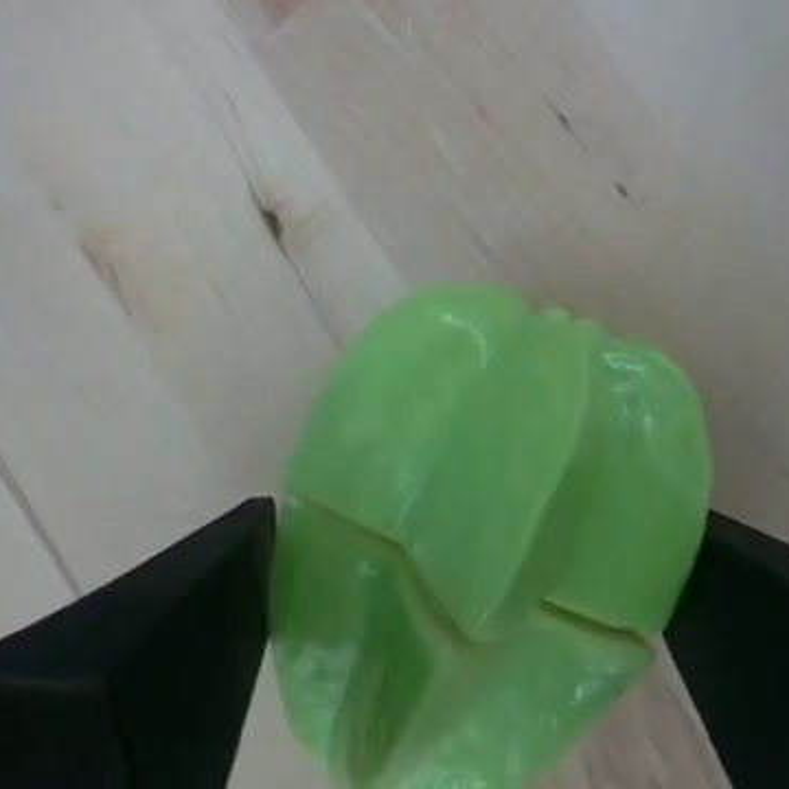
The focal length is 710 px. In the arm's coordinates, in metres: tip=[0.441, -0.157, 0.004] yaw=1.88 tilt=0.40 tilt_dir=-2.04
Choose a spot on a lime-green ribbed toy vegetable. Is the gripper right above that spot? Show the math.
Lime-green ribbed toy vegetable: at (492, 533)
Where the gripper would land: (454, 525)
Offset right in the image ≈ 0.009 m
Offset up in the image ≈ 0.005 m
Image right, in the arm's axes = (cos(yaw), sin(yaw)) = (cos(1.88), sin(1.88)) = (-0.304, 0.953)
Image up, in the arm's axes = (-sin(yaw), cos(yaw)) = (-0.953, -0.304)
Move = offset right * image right + offset up * image up = 0.009 * (-0.304, 0.953) + 0.005 * (-0.953, -0.304) = (-0.008, 0.007) m
Goal = tip + move = (0.441, -0.157) + (-0.008, 0.007) = (0.433, -0.150) m
Length of the move = sqrt((-0.008)^2 + 0.007^2) = 0.011 m
Lined up (within 0.02 m)? 0.011 < 0.02, so yes
